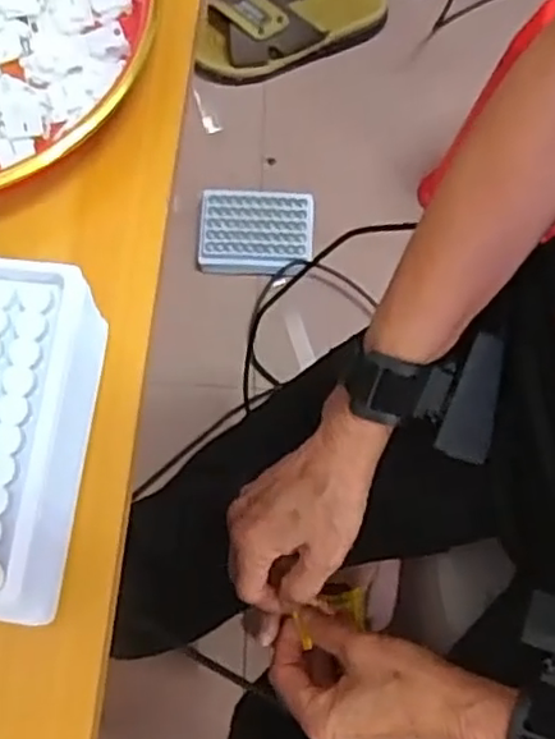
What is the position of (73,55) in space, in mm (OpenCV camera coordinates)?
(-103, -155, 387)

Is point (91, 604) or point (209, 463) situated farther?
point (209, 463)

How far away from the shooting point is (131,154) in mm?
377

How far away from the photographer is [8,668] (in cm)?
28.9

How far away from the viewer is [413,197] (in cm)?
99.7

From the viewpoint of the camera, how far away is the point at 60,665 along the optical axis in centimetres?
29.0

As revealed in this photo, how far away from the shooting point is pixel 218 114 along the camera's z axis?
99.7cm

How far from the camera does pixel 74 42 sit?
15.28 inches

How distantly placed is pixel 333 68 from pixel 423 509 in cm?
71.7

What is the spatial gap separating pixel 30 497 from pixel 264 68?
854mm

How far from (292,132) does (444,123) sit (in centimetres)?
19.8

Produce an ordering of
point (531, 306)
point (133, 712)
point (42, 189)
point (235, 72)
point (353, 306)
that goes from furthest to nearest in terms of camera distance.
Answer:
point (235, 72) > point (353, 306) > point (133, 712) > point (531, 306) > point (42, 189)

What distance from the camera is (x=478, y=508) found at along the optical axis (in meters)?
0.486

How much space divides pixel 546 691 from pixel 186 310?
61.5 centimetres

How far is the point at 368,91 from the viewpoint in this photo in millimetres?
1036

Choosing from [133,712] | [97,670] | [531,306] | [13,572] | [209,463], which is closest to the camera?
[13,572]

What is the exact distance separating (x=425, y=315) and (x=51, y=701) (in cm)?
25.0

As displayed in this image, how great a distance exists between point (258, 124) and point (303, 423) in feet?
1.952

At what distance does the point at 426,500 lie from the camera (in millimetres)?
494

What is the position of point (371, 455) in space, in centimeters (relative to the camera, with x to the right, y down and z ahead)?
(4.9, 4.7, 41.4)

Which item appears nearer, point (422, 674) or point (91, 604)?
point (91, 604)

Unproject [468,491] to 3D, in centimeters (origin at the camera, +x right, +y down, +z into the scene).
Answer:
(11.8, 7.8, 48.7)
